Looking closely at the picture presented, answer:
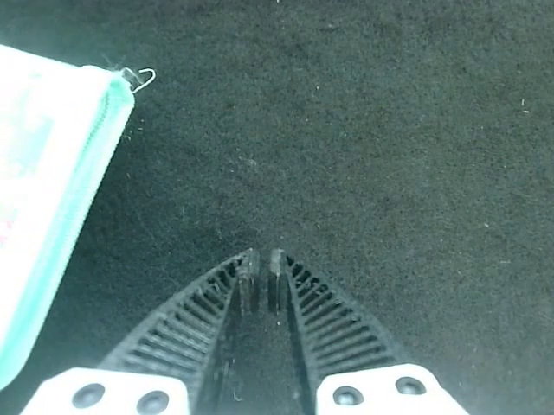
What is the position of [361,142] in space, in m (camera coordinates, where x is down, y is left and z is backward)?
(-0.030, -0.034, -0.179)

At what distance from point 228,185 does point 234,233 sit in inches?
0.86

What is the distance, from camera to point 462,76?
18.4 centimetres

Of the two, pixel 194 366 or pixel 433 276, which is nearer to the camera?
pixel 194 366

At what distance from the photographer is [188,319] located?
10.0 cm

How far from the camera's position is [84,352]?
6.43 inches

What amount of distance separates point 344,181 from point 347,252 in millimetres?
31

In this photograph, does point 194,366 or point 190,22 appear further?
point 190,22

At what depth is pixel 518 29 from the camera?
18.9 cm

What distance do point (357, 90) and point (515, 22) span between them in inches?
3.38

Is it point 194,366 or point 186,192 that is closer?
point 194,366

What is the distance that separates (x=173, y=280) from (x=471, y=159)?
0.143 meters

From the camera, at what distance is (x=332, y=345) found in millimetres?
91

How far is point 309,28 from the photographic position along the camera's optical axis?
0.186 m

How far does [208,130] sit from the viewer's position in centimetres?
17.8

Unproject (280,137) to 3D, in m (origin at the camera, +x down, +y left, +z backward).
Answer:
(-0.032, 0.003, -0.178)

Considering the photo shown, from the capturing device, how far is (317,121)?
179 millimetres

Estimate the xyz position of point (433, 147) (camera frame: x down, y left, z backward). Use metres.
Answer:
(-0.028, -0.067, -0.179)

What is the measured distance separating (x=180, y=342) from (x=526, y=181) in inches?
6.48

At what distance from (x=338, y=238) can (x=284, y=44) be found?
9.5cm

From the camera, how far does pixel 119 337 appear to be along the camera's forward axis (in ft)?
0.537
